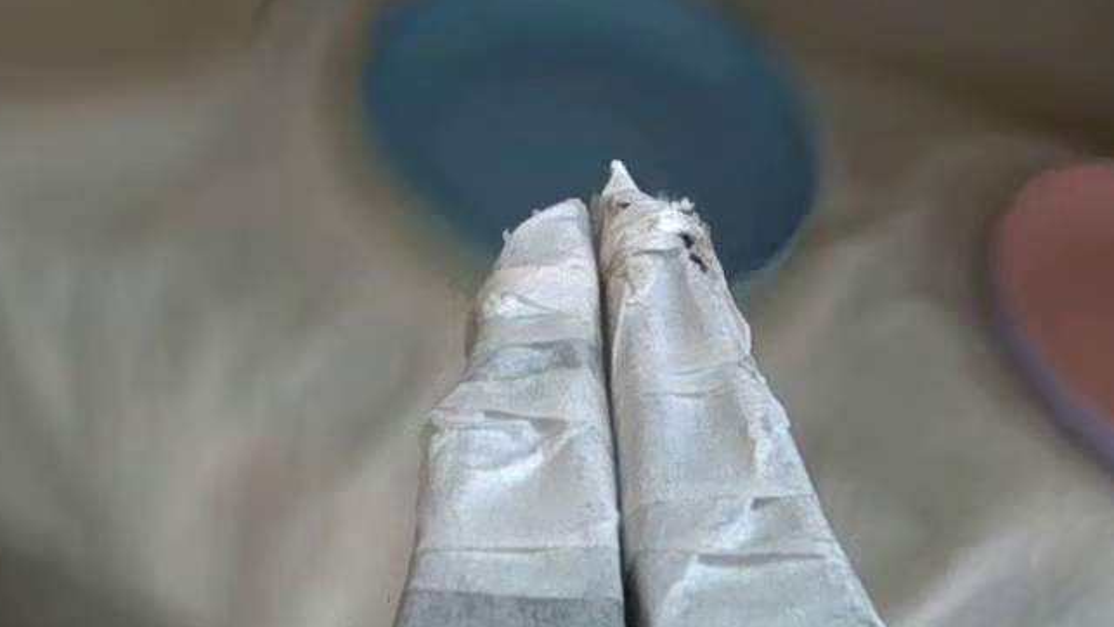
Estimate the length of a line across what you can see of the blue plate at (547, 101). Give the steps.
Physical size ≈ 19.0 cm
Endpoints: (364, 79), (811, 135)
Size in pixels = √((811 - 364)² + (135 - 79)²) = 450 px
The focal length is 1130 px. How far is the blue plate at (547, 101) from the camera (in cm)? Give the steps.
Distance = focal length × physical size / size in pixels = 1130 × 19.0 / 450 = 47.7 cm
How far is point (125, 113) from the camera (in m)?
0.43
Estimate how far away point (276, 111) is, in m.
0.45
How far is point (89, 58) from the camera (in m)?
0.44
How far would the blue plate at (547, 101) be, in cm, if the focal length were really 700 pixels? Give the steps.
Distance = focal length × physical size / size in pixels = 700 × 19.0 / 450 = 29.6 cm
